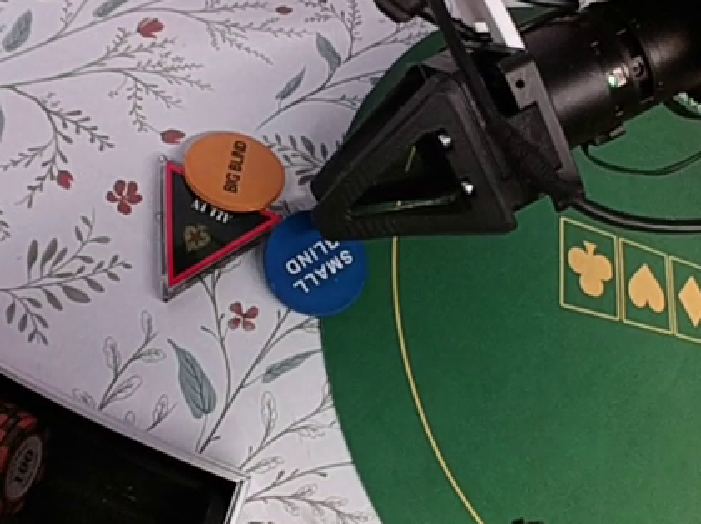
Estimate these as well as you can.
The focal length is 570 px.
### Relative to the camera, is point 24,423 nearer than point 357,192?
yes

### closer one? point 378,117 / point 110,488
point 110,488

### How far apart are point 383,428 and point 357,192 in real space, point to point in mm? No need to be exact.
104 millimetres

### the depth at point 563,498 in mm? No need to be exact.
253 millimetres

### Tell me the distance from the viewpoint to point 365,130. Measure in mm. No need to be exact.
252 millimetres

